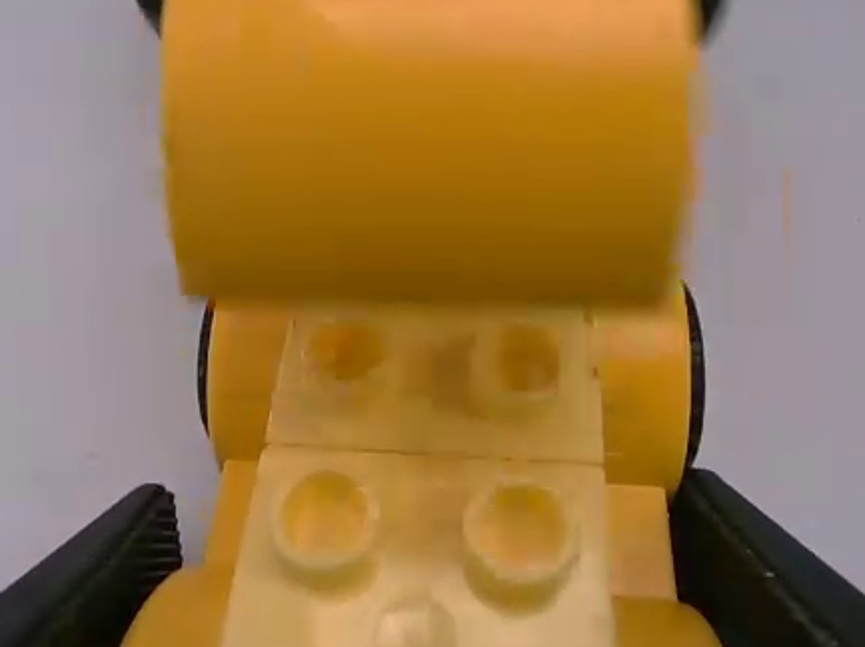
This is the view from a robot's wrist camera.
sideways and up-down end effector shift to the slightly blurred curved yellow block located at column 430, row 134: 0.0 cm right, 5.8 cm up
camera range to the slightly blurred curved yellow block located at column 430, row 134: 4.7 cm
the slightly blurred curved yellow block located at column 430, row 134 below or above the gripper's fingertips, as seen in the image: above
